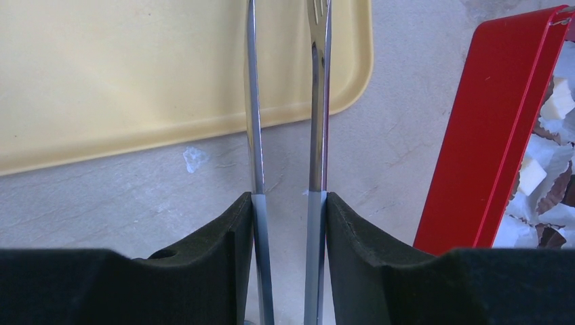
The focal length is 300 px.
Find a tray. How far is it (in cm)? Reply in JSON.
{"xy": [518, 40], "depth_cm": 19.5}
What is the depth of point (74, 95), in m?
0.16
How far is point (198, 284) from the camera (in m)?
0.06
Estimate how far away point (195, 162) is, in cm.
19.5
